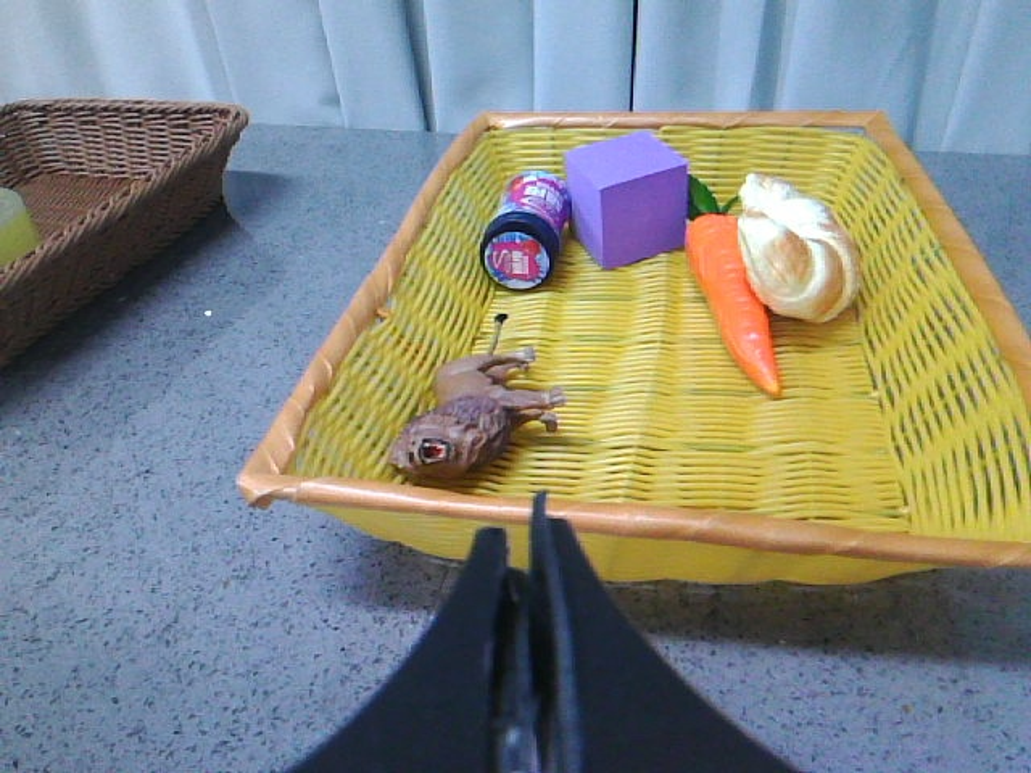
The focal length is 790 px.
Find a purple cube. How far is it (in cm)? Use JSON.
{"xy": [629, 181], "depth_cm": 47.6}
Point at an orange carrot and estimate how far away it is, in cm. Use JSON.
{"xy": [717, 264], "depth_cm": 45.7}
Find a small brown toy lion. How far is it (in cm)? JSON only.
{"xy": [459, 435], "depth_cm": 33.6}
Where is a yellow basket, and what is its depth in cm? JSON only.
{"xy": [886, 466], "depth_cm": 35.6}
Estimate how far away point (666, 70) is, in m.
0.671
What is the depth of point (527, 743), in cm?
10.5
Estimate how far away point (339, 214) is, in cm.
62.1
